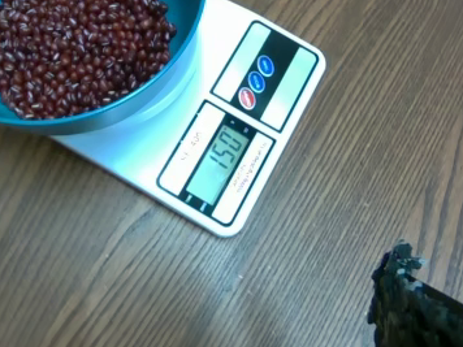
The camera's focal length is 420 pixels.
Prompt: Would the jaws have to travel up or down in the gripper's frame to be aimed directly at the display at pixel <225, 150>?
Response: Down.

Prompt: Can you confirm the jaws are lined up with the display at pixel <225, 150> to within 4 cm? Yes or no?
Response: No.

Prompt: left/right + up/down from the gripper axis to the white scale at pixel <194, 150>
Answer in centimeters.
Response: Right 1.1 cm, then down 5.5 cm.

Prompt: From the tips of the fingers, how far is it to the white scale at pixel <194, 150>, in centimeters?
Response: 18.4 cm.

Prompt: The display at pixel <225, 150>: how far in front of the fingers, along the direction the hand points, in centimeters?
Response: 17.7 cm.

